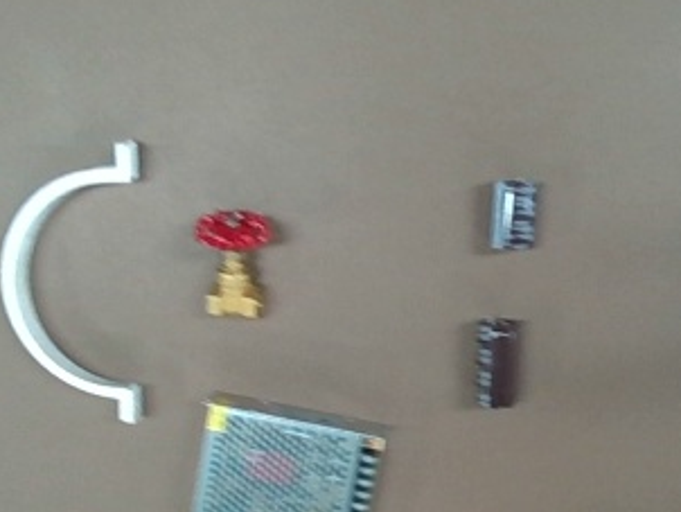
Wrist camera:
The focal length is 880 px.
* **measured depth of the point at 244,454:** 621 millimeters
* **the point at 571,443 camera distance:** 639 millimeters
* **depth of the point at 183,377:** 657 millimeters
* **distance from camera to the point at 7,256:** 640 millimeters
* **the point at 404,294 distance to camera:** 641 millimeters
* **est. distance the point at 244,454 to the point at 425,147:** 253 millimeters
